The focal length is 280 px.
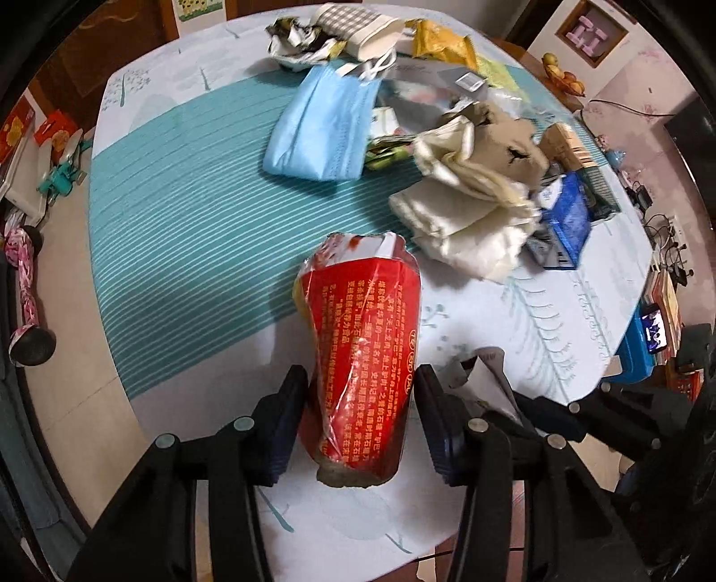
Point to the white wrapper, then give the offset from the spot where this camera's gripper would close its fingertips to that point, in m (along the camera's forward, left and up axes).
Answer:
[485, 381], offset (-0.012, -0.062, -0.003)

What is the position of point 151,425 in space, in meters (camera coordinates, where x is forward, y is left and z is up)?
(0.105, 0.108, -0.064)

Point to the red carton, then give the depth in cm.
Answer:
[365, 358], 8.6 cm

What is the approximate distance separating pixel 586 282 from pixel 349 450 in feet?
0.750

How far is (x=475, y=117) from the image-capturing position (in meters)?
0.143

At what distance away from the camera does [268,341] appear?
126 millimetres

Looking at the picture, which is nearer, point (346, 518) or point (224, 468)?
point (224, 468)

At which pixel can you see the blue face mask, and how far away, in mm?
[322, 125], 127 mm

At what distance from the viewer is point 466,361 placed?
0.140 meters

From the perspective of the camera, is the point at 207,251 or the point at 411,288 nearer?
the point at 411,288

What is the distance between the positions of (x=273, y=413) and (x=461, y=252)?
109 millimetres

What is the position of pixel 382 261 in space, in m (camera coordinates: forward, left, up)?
(0.095, -0.009, 0.014)

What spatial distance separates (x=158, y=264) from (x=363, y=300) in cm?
11.9

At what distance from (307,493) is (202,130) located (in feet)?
0.771

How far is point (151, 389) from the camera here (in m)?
0.109

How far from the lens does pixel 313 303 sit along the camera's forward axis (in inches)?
3.81

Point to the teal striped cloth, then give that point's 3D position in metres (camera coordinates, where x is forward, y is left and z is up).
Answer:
(188, 210), at (0.132, 0.098, 0.054)

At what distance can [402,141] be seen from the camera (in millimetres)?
144

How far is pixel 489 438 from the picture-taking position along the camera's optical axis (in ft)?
0.210

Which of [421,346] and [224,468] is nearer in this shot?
[224,468]

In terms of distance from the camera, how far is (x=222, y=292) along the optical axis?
0.127 metres
